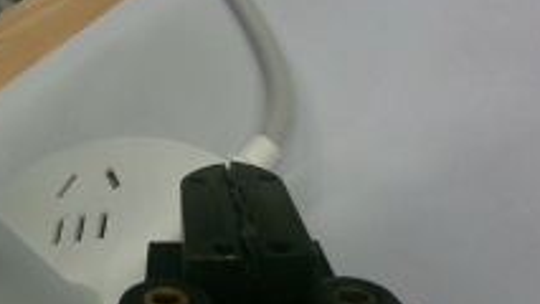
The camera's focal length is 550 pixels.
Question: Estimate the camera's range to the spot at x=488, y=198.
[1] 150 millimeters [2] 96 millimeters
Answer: 1

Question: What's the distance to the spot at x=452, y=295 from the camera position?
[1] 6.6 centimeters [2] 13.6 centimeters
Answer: 2

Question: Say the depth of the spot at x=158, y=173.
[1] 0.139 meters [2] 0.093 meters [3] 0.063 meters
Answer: 1

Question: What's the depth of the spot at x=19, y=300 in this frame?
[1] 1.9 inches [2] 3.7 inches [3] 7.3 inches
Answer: 2

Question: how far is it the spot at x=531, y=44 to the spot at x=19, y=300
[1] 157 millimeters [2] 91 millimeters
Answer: 1

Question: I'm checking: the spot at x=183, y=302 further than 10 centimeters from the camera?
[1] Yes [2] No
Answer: 2

